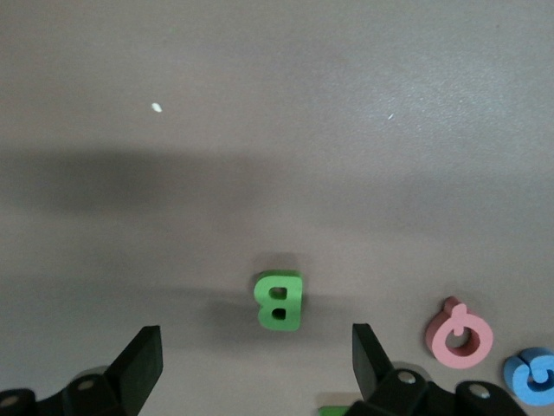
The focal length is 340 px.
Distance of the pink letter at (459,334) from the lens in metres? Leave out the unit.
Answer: 0.177
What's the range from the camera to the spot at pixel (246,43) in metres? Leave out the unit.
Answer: 0.158
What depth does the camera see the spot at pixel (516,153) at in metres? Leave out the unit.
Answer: 0.167
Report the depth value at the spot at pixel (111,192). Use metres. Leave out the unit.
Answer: 0.173
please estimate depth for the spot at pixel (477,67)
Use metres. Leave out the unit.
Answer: 0.159
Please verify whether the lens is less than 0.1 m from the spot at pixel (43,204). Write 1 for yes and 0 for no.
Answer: 0
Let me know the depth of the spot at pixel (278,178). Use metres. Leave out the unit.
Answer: 0.170
